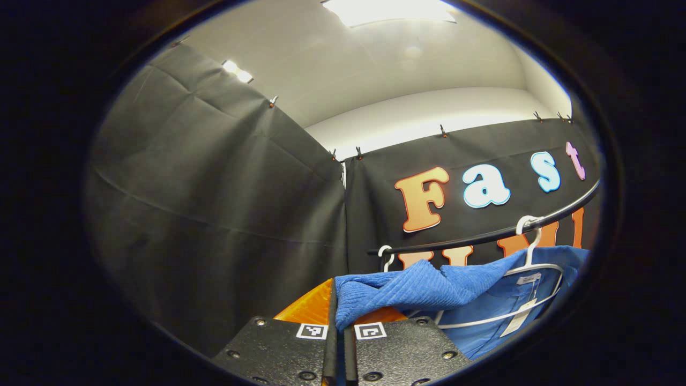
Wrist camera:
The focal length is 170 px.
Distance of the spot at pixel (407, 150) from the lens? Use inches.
35.1
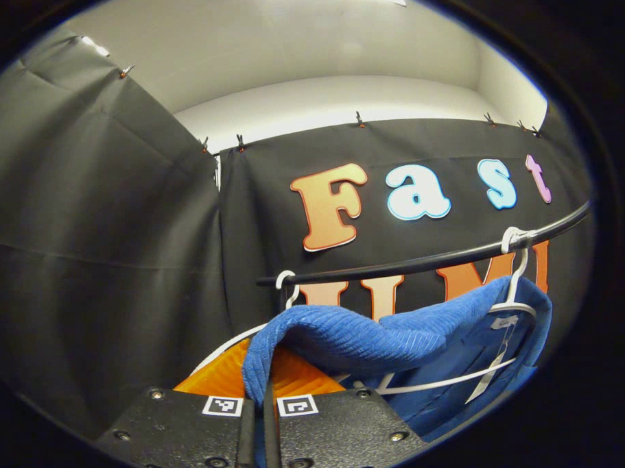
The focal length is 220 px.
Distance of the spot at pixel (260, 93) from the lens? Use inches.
63.9
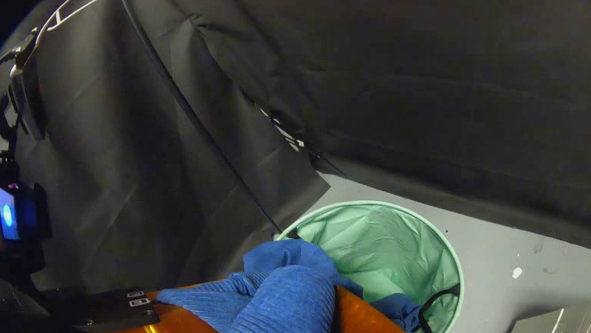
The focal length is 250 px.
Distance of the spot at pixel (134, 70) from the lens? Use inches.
25.6
